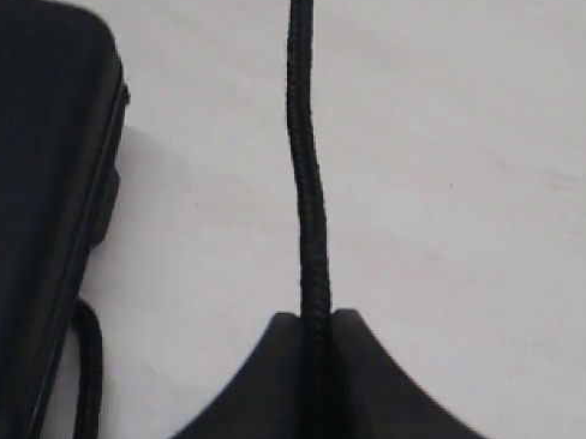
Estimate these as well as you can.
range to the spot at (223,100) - 0.255 meters
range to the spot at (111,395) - 0.190 meters
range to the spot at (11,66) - 0.165 meters
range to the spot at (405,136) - 0.269 meters
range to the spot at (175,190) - 0.229 meters
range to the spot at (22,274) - 0.143 meters
